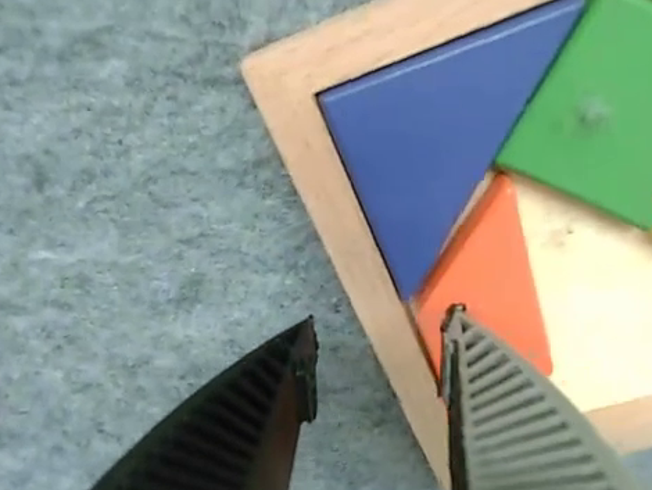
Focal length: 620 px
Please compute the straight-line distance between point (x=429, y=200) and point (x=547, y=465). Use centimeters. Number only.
5
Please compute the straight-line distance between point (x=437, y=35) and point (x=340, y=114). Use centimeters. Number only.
2
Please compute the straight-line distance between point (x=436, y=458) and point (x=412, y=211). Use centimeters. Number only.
7
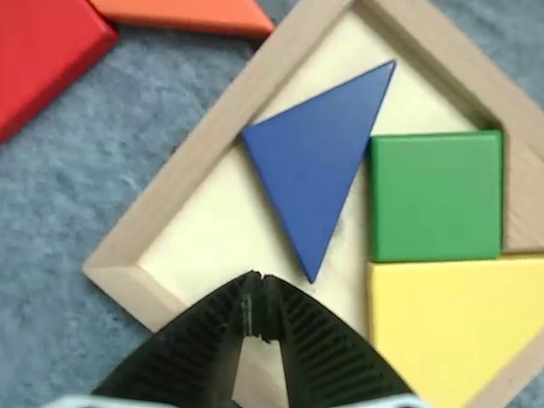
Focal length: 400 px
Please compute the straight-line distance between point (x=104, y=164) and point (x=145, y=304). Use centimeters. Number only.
4
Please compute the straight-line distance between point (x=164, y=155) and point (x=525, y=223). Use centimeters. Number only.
11
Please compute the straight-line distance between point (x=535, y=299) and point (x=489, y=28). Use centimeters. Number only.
8
